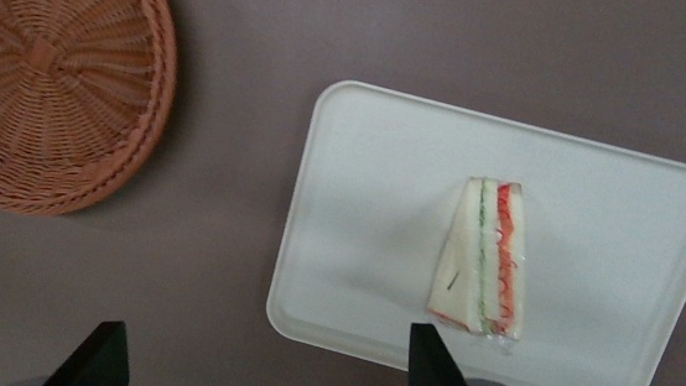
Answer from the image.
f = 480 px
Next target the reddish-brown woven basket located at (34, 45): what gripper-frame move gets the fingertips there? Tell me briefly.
The move is 25.0 cm to the left, 12.6 cm up and 32.3 cm forward.

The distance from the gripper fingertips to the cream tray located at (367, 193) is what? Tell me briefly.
About 30.8 cm from the cream tray located at (367, 193).

